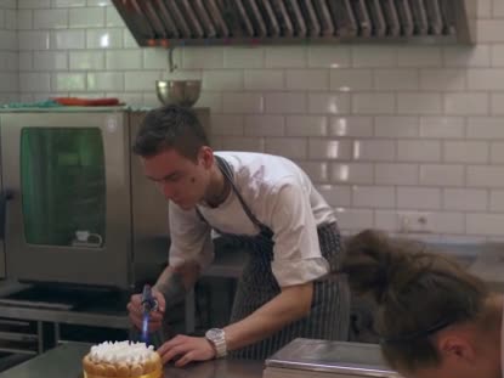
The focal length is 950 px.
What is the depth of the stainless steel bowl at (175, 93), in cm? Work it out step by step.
Opposite edges: (155, 92), (200, 92)
Real span ≈ 21.2 cm
Span in pixels = 200 - 155 = 45 px
Depth = focal length * real span / span in pixels = 950 * 21.2 / 45 = 447.6 cm
